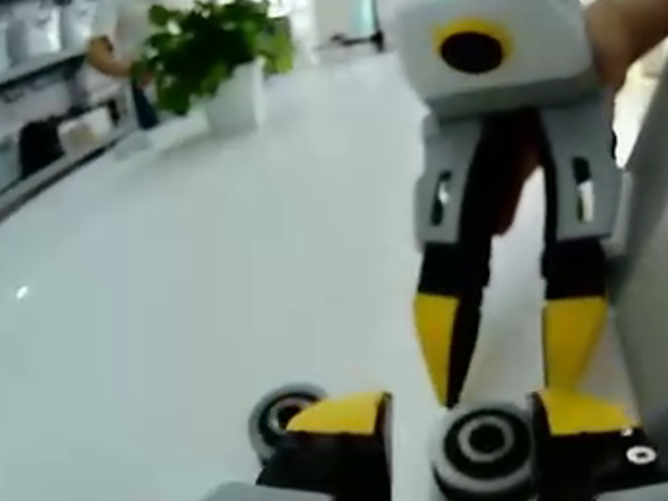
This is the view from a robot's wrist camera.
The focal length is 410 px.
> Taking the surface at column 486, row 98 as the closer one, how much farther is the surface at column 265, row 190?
roughly 30.8 centimeters
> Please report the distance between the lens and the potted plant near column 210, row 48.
roughly 68.7 centimeters
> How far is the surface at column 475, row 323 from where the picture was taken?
roughly 16.4 centimeters
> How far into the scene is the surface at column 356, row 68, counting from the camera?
roughly 139.6 centimeters
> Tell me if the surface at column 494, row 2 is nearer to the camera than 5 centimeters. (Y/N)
N
